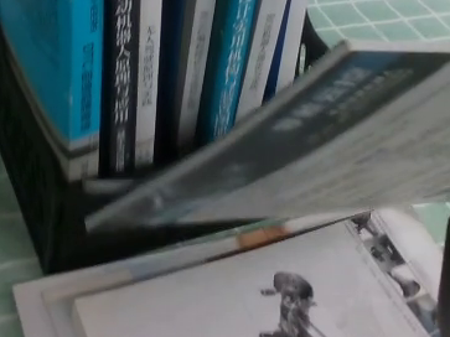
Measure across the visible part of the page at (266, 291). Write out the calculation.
Physical size ≈ 22.0 cm
Edges: (107, 291), (424, 291)
Size in the image = 424 − 107 = 317 px
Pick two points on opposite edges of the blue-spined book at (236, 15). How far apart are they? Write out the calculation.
Physical size ≈ 2.2 cm
Edges: (215, 13), (253, 18)
Size in the image = √((253 − 215)² + (18 − 13)²) = 38 px
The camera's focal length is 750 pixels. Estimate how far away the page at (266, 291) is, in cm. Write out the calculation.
Distance from the camera = focal length × physical size ÷ size in the image = 750 × 22.0 ÷ 317 = 52.1 cm
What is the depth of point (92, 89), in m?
0.401
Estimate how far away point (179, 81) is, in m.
0.470
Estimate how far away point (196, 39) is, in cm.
44.4
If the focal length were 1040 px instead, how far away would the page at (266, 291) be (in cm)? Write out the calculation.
Distance from the camera = focal length × physical size ÷ size in the image = 1040 × 22.0 ÷ 317 = 72.2 cm
